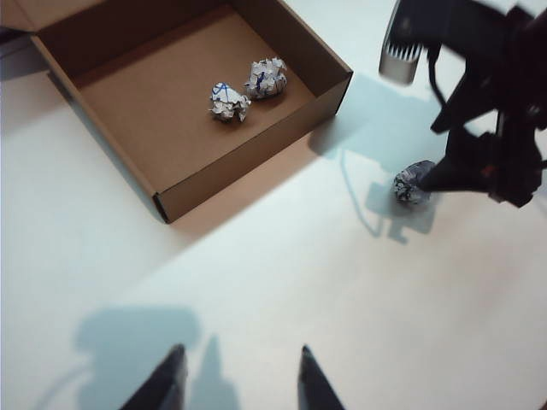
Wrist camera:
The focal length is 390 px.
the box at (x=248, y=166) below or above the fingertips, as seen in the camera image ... above
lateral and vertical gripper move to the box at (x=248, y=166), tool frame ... left 0.9 inches and down 2.4 inches
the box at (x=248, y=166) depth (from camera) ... 13.9 inches
